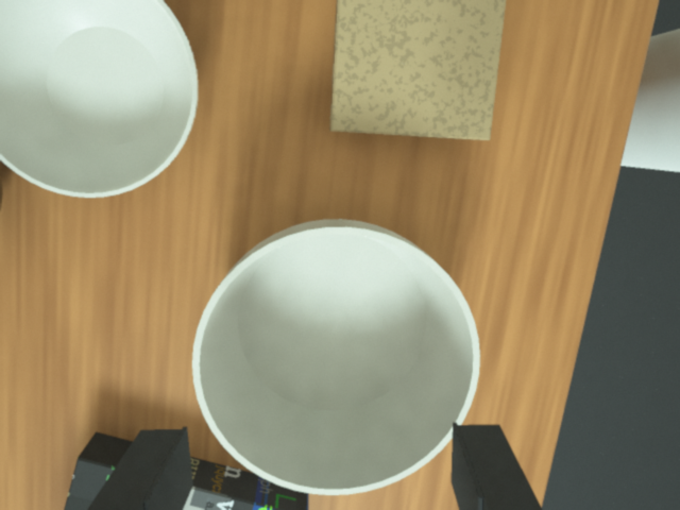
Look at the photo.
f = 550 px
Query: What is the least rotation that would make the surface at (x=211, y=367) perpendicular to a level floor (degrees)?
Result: 4
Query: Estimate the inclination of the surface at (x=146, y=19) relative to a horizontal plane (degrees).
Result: 46
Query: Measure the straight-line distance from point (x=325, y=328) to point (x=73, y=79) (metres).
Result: 0.150
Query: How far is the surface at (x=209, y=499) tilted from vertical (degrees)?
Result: 89
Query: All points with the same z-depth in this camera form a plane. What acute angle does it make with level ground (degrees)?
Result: 13
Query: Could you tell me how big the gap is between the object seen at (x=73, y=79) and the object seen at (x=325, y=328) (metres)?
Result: 0.045
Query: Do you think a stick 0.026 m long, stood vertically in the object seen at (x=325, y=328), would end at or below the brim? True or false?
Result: true
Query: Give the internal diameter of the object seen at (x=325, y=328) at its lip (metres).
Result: 0.103
